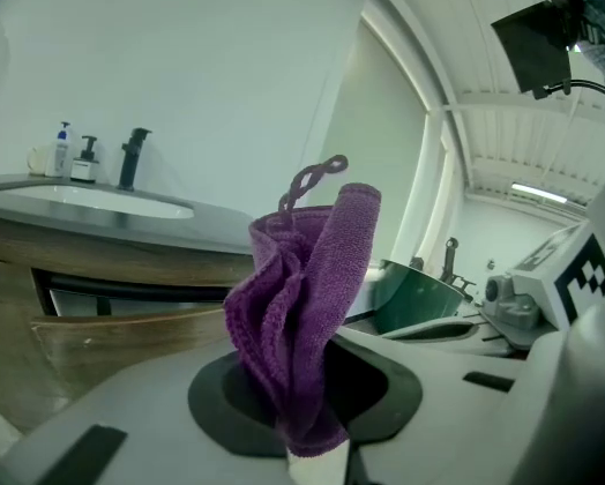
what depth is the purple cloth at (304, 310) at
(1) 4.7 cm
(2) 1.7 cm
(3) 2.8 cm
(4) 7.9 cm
4
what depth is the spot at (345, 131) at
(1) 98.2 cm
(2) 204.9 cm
1
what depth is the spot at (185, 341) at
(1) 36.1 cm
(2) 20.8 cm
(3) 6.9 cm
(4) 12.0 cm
2
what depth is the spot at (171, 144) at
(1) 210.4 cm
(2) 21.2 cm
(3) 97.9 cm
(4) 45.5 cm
4
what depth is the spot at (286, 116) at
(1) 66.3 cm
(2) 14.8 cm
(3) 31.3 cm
1
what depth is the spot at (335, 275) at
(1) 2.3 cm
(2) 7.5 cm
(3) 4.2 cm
2
